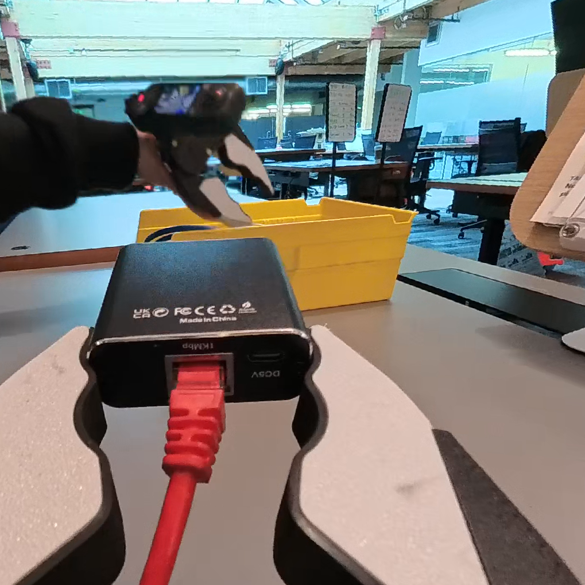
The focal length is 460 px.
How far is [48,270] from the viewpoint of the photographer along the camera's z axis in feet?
2.327

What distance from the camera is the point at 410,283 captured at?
2.303 ft

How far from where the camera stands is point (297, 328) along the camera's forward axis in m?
0.108

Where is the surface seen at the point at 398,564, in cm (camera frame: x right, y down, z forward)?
(1.4, 3.9, 6.5)

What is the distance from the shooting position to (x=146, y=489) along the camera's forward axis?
236 millimetres

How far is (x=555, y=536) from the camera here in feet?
0.772

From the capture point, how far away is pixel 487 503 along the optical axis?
0.079 metres

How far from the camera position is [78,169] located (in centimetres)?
45.9

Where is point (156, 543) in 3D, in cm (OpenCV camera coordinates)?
(-2.7, 4.9, 8.1)

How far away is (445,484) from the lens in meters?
0.082

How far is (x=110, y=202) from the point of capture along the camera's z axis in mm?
1510

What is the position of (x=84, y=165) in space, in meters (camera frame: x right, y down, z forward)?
(-0.219, -0.129, 0.464)
